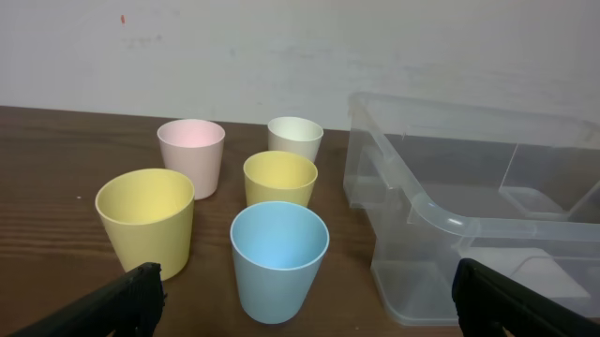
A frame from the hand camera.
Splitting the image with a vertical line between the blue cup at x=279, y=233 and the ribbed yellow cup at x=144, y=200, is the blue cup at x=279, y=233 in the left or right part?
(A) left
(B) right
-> (B) right
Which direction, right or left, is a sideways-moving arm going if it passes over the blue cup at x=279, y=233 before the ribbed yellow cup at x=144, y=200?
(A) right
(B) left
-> (B) left
